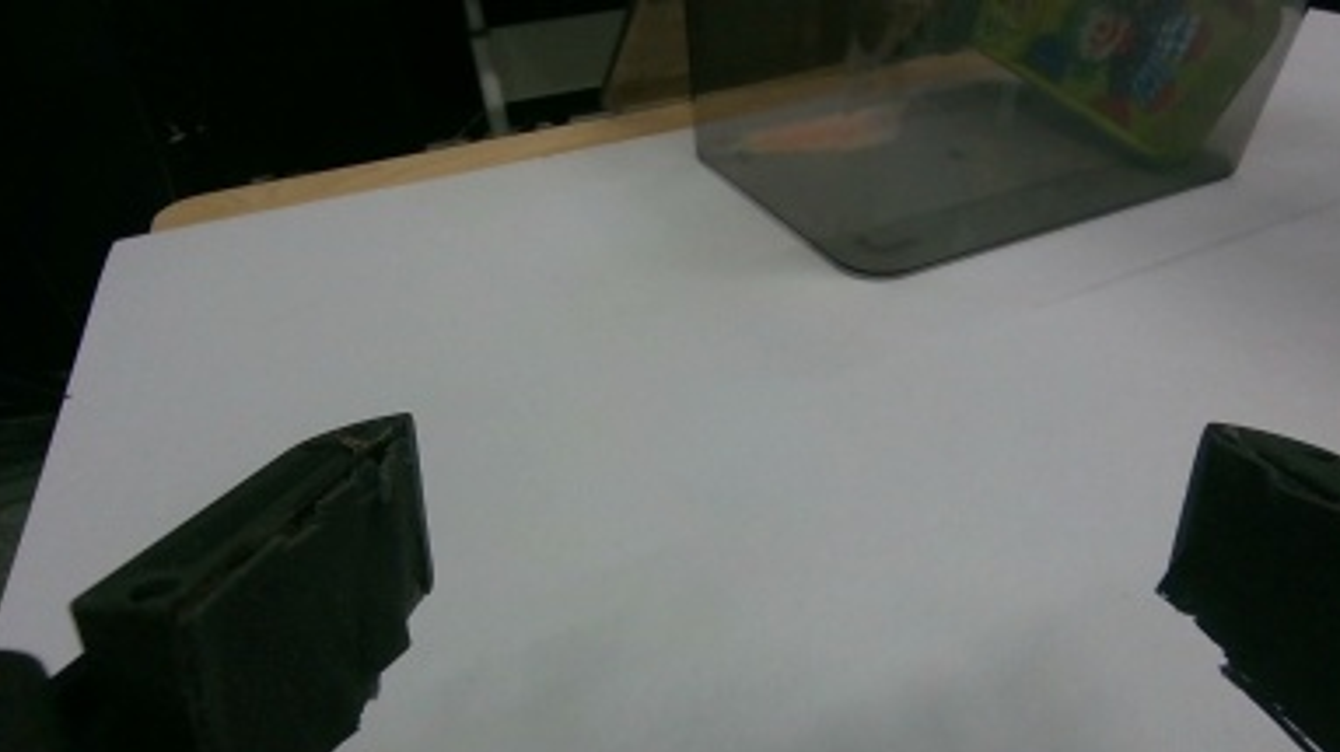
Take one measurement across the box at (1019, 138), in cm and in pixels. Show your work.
True span ≈ 25.3 cm
Endpoints: (697, 138), (1247, 138)
Span in the image = 1247 − 697 = 550 px
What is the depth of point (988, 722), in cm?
15.9
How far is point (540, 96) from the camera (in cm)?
165.0
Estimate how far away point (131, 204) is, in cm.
122.0
